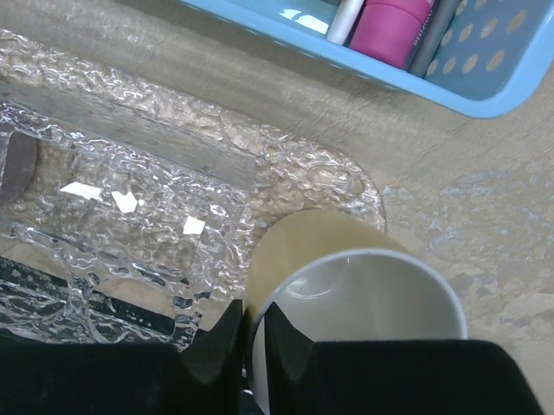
- What's the depth to the surface at (271, 118)?
- 21.4 cm
- What's the depth to the surface at (491, 322)?
- 26.0 cm
- What's the depth to the tan mug at (357, 284)?
- 17.6 cm
- What's the depth to the surface at (492, 81)?
- 14.1 cm
- What's the depth to the surface at (421, 155)?
- 22.4 cm
- What's the depth to the surface at (312, 256)?
- 11.4 cm
- I'm trying to tell which is farther from the camera, the surface at (547, 194) or the surface at (382, 34).
- The surface at (547, 194)
